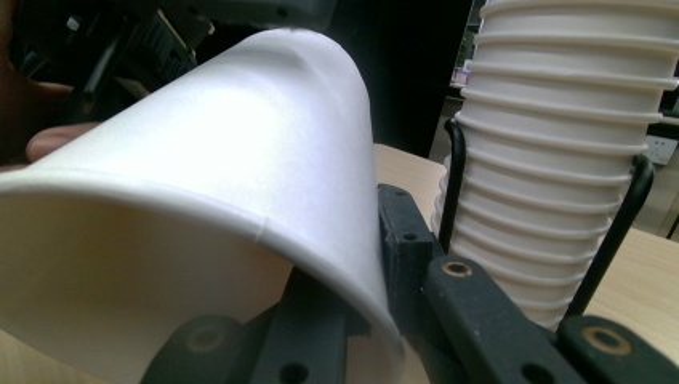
**Does pixel 609,96 lie farther from the camera than pixel 505,320? Return a boolean.**
true

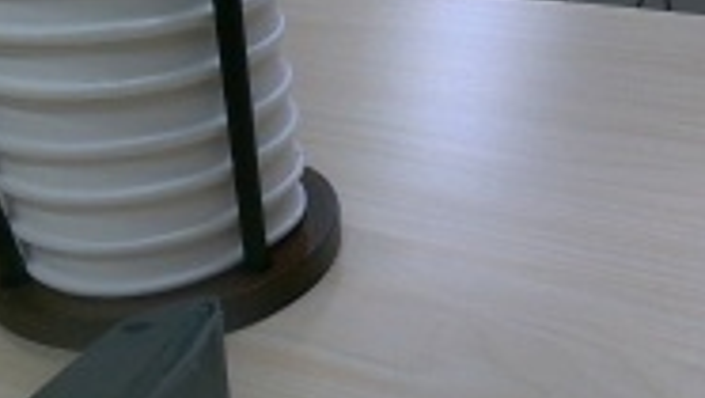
**Does pixel 623,225 lie farther from the camera than pixel 358,392? Return a boolean.**
true

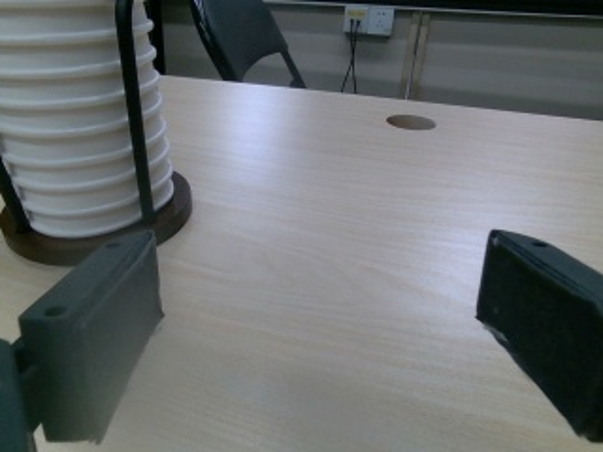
**Does pixel 375,25 lie farther from the camera than pixel 485,117? Return a boolean.**
true

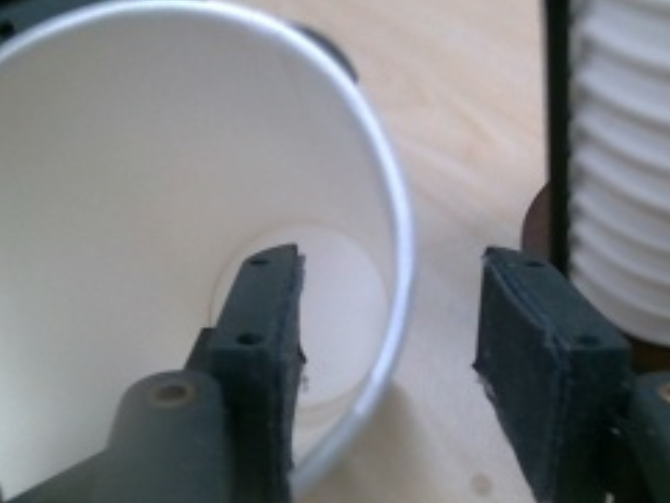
**Does pixel 396,140 lie farther from the camera than pixel 518,498? Return a boolean.**
true

